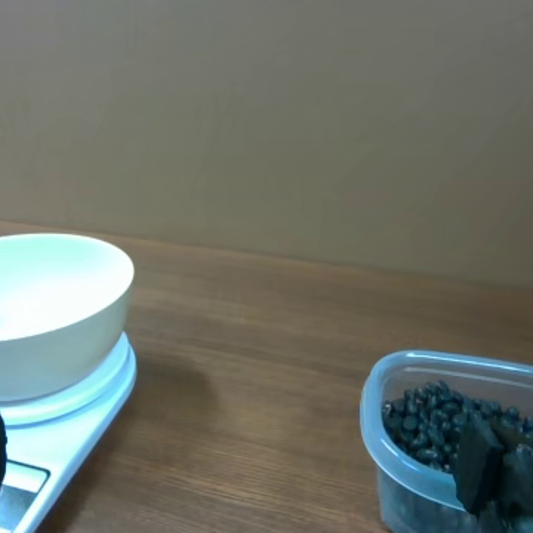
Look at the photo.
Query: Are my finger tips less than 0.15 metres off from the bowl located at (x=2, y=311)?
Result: No
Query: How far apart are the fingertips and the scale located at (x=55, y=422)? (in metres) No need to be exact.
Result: 0.27 metres
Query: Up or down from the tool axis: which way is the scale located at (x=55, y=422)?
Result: Down
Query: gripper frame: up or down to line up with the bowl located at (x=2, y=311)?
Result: Down
